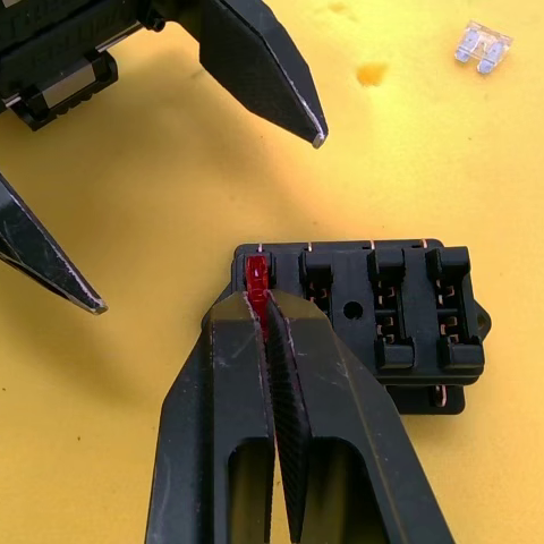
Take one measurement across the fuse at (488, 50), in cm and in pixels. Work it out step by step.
Real span ≈ 1.7 cm
Edge pixels: (463, 38), (502, 58)
Apparent span = sqrt((502 - 463)^2 + (58 - 38)^2) = 44 px
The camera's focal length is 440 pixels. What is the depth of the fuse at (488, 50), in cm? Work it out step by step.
Depth = focal length * real span / apparent span = 440 * 1.7 / 44 = 17.0 cm
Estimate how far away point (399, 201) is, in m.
0.153
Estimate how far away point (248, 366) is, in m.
0.068
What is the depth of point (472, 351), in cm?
11.3
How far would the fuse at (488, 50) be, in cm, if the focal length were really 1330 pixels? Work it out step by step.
Depth = focal length * real span / apparent span = 1330 * 1.7 / 44 = 51.4 cm
